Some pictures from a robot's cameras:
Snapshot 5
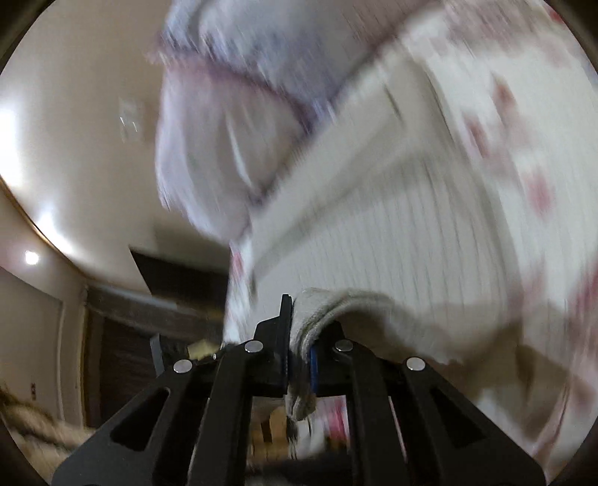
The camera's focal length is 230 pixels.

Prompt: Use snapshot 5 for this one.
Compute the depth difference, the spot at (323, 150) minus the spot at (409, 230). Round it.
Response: Something like 16 centimeters.

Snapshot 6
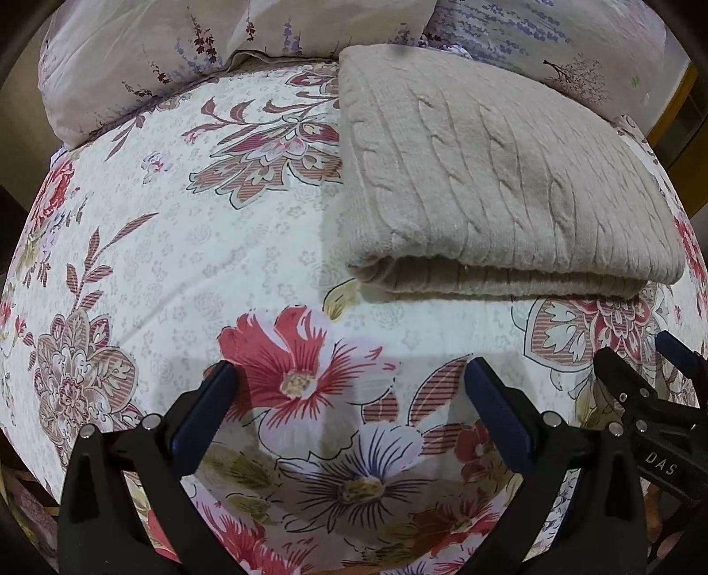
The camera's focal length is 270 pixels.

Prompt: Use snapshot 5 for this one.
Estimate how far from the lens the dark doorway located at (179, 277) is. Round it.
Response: Around 112 centimeters.

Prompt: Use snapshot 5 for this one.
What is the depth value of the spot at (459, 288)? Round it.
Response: I'd say 14 centimeters.

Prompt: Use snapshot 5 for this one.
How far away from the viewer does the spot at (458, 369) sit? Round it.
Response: 12 centimeters from the camera.

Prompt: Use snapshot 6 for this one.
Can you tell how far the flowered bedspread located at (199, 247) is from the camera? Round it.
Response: 12 centimeters from the camera.

